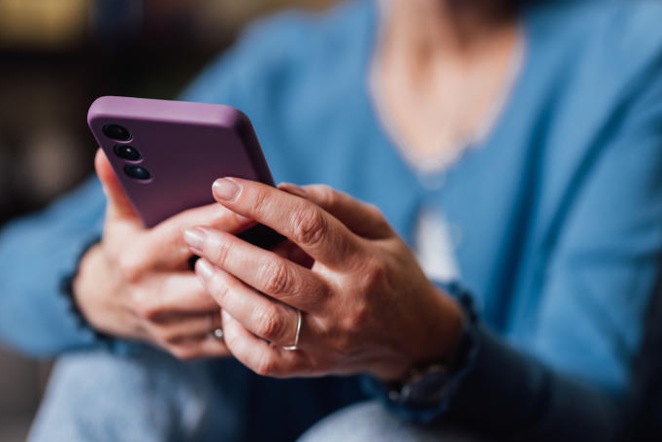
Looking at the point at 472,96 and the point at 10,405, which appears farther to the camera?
the point at 10,405

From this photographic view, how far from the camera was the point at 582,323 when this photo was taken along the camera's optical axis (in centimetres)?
66

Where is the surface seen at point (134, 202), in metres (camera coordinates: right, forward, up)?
(-0.13, 0.51, 0.01)

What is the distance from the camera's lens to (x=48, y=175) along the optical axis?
1788mm

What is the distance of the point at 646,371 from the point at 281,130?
0.48 metres

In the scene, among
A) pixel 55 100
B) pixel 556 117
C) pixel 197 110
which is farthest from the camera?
pixel 55 100

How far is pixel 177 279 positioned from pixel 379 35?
55cm

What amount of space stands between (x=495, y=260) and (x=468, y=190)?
0.08 m

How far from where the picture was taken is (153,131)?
0.43 meters

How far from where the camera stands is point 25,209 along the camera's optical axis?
1.78m

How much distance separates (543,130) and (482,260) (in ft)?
0.48

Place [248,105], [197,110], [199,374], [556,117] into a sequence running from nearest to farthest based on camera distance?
[197,110] < [199,374] < [556,117] < [248,105]

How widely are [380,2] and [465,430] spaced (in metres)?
0.59

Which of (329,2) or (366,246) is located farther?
(329,2)

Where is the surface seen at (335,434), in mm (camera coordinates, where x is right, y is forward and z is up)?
(3, 547, -148)

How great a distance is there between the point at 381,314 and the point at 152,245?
0.15m

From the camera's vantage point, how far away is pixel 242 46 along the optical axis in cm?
109

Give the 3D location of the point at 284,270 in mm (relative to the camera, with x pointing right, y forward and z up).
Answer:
(-26, 440, -28)

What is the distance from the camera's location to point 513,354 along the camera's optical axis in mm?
568

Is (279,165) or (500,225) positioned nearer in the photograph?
(500,225)

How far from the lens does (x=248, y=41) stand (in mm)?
1080

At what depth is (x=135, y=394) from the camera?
640mm

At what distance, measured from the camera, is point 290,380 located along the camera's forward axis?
750mm
